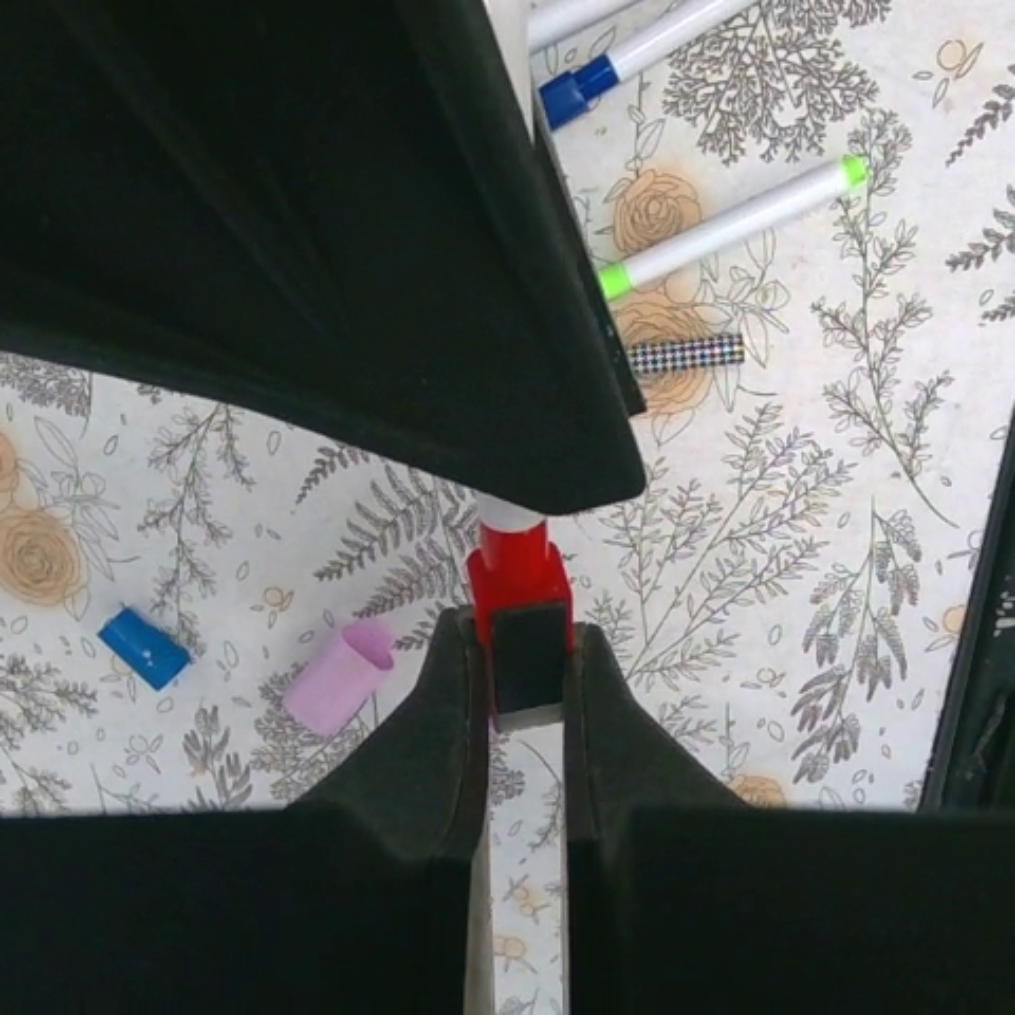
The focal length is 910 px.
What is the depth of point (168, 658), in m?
0.33
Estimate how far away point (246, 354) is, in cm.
9.0
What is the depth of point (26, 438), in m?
0.32
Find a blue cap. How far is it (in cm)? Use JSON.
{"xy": [155, 656], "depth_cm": 33.1}
